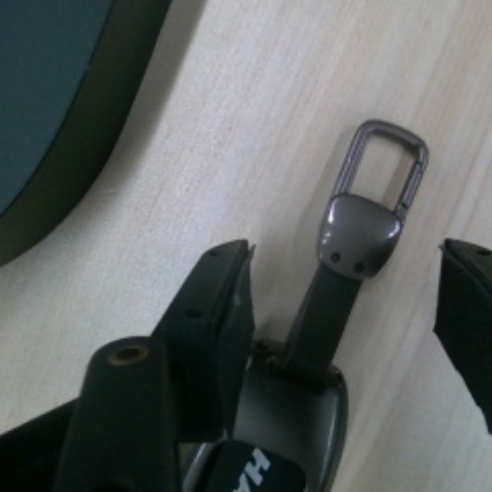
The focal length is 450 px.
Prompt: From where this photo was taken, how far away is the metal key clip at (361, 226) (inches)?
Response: Roughly 4.6 inches.

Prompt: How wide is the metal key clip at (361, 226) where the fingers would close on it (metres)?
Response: Around 0.021 metres, I'd say.

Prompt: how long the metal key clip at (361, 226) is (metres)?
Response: 0.043 metres or so.

